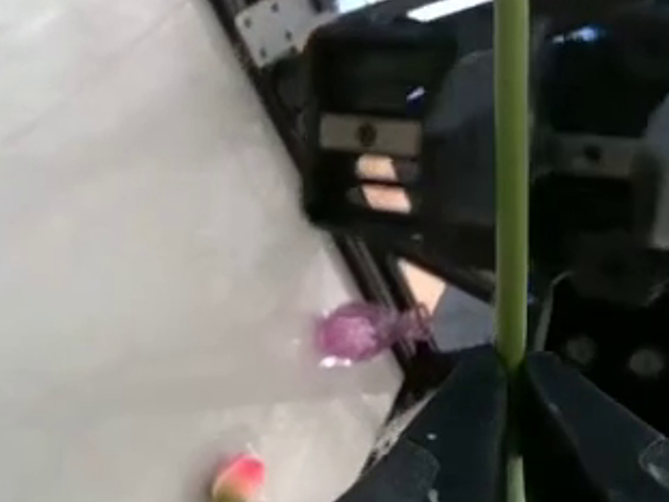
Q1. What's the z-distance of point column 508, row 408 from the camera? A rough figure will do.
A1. About 85 mm.

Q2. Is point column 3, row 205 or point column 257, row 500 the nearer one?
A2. Point column 3, row 205.

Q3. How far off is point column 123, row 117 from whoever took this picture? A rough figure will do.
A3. About 558 mm.

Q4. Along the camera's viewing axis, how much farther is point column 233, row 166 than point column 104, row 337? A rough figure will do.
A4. About 143 mm.

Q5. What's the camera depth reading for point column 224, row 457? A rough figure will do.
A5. About 579 mm.

